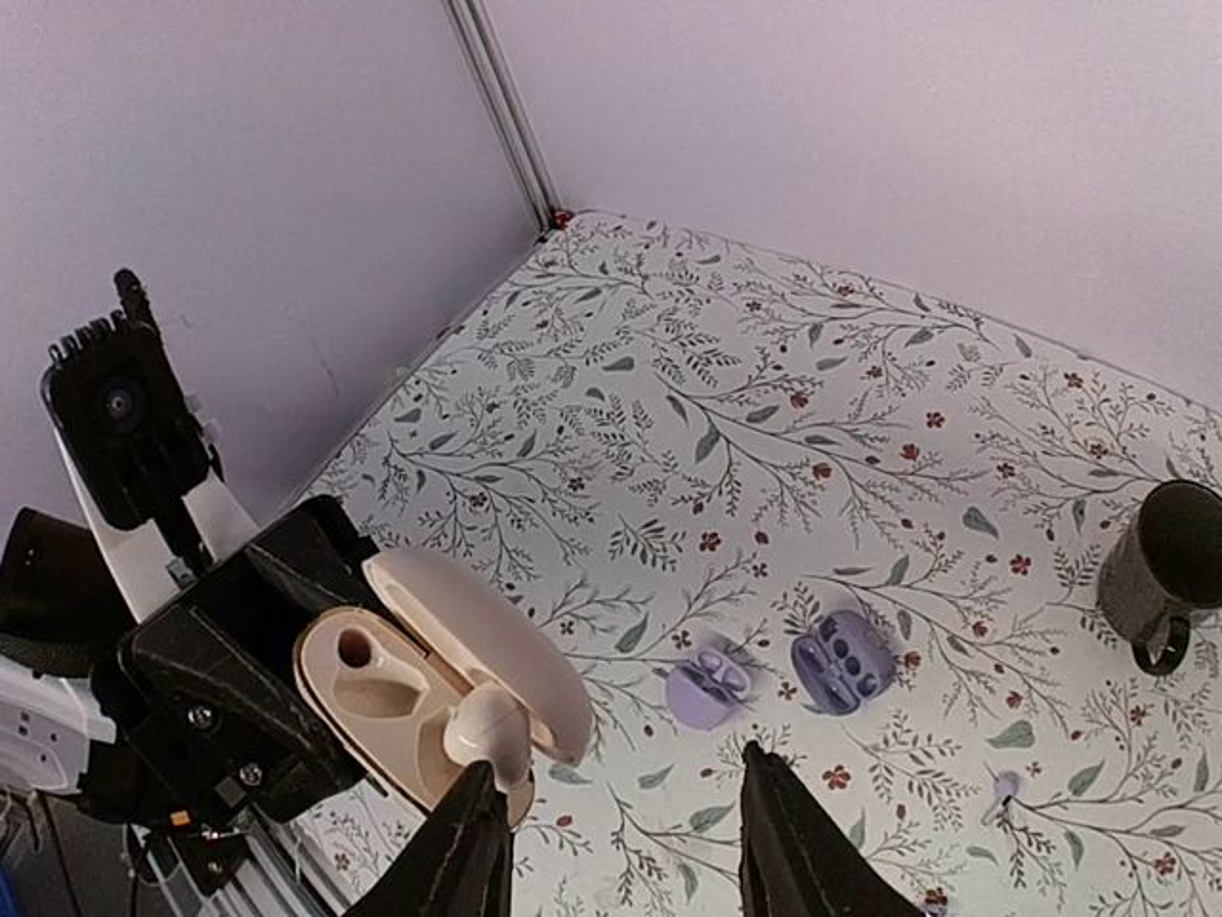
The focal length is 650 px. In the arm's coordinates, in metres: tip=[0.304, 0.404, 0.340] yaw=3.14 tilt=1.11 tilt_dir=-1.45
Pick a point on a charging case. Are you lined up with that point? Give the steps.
Charging case: at (388, 682)
Going straight down, the gripper lands at: (755, 852)
Error right in the image ≈ -0.044 m
Error up in the image ≈ 0.020 m
Image right, in the arm's axes = (cos(yaw), sin(yaw)) = (cos(3.14), sin(3.14)) = (-1.000, 0.002)
Image up, in the arm's axes = (-sin(yaw), cos(yaw)) = (-0.002, -1.000)
Move = error right · image right + error up · image up = -0.044 · (-1.000, 0.002) + 0.020 · (-0.002, -1.000) = (0.044, -0.020) m
New position = tip + move = (0.304, 0.404) + (0.044, -0.020) = (0.348, 0.384) m
Distance to move = √(0.044² + (-0.020)²) = 0.048 m
Lined up (within 0.02 m)? 0.048 ≥ 0.02, so no
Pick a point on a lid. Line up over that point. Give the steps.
Lid: at (434, 593)
Going straight down, the gripper lands at: (755, 852)
Error right in the image ≈ -0.029 m
Error up in the image ≈ 0.032 m
Image right, in the arm's axes = (cos(yaw), sin(yaw)) = (cos(3.14), sin(3.14)) = (-1.000, 0.002)
Image up, in the arm's axes = (-sin(yaw), cos(yaw)) = (-0.002, -1.000)
Move = error right · image right + error up · image up = -0.029 · (-1.000, 0.002) + 0.032 · (-0.002, -1.000) = (0.029, -0.032) m
New position = tip + move = (0.304, 0.404) + (0.029, -0.032) = (0.333, 0.372) m
Distance to move = √(0.029² + (-0.032)²) = 0.043 m
Lined up before moving (within 0.02 m)? 0.043 ≥ 0.02, so no
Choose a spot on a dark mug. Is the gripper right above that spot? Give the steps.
Dark mug: at (1173, 524)
Going straight down, the gripper lands at: (755, 852)
Error right in the image ≈ 0.320 m
Error up in the image ≈ 0.139 m
Image right, in the arm's axes = (cos(yaw), sin(yaw)) = (cos(3.14), sin(3.14)) = (-1.000, 0.002)
Image up, in the arm's axes = (-sin(yaw), cos(yaw)) = (-0.002, -1.000)
Move = error right · image right + error up · image up = 0.320 · (-1.000, 0.002) + 0.139 · (-0.002, -1.000) = (-0.320, -0.138) m
New position = tip + move = (0.304, 0.404) + (-0.320, -0.138) = (-0.016, 0.266) m
Distance to move = √((-0.320)² + (-0.138)²) = 0.348 m
Lined up (within 0.02 m)? 0.348 ≥ 0.02, so no
